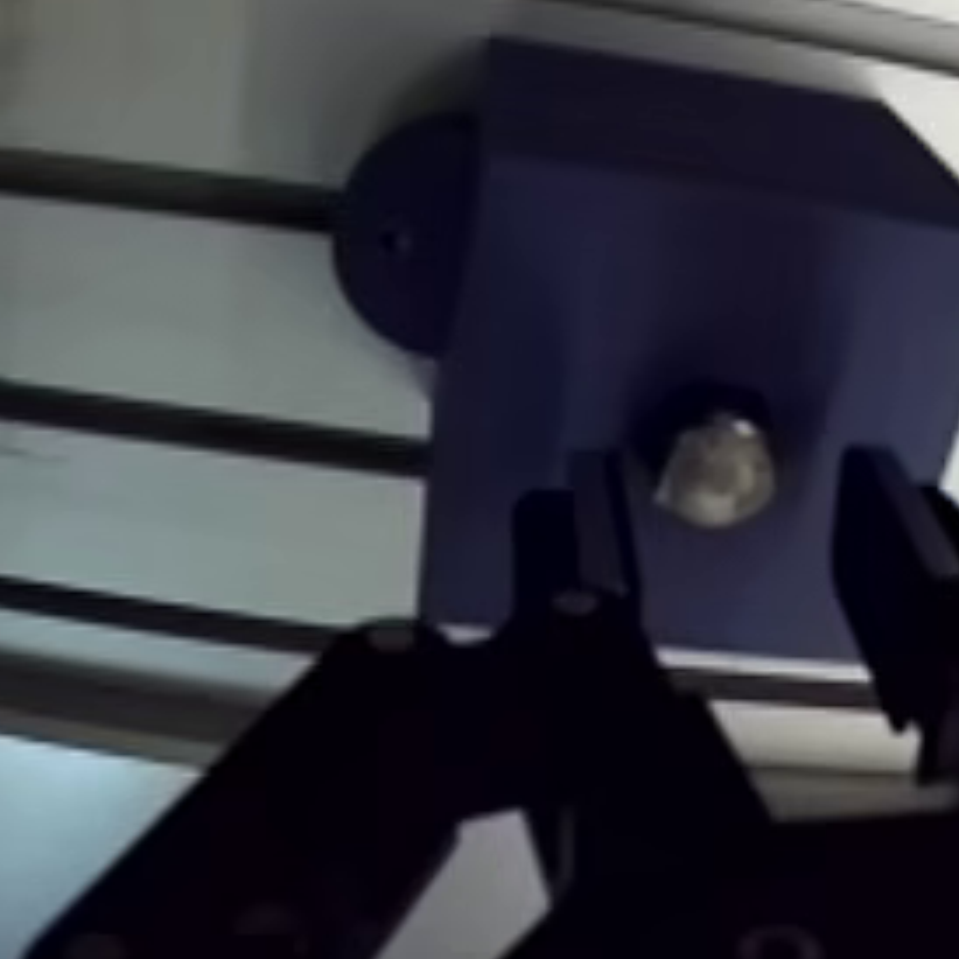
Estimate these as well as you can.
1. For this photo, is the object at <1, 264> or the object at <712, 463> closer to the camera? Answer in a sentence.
The object at <712, 463> is nearer.
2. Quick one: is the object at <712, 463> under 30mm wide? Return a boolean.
True
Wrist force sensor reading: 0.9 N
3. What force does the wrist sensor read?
0.9 N
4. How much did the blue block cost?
Can't tell from the photo.
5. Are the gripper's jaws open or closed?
The gripper's jaws are open.
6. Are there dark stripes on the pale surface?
Yes, dark stripes run across the pale surface.
